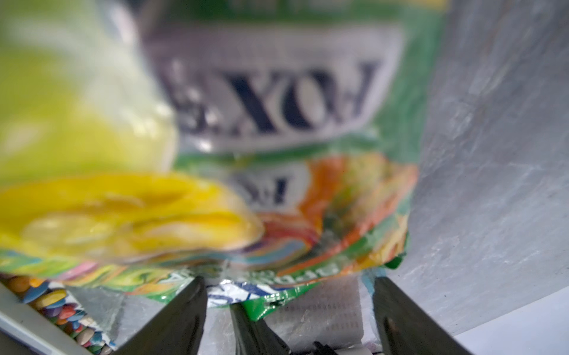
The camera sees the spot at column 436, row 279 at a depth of eight inches.
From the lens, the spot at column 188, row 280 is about four inches away.
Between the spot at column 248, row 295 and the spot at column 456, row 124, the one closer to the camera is the spot at column 456, row 124.
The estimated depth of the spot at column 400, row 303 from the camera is three inches.
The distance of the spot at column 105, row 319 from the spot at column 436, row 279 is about eleven inches.
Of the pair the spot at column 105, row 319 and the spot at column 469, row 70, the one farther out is the spot at column 105, row 319.
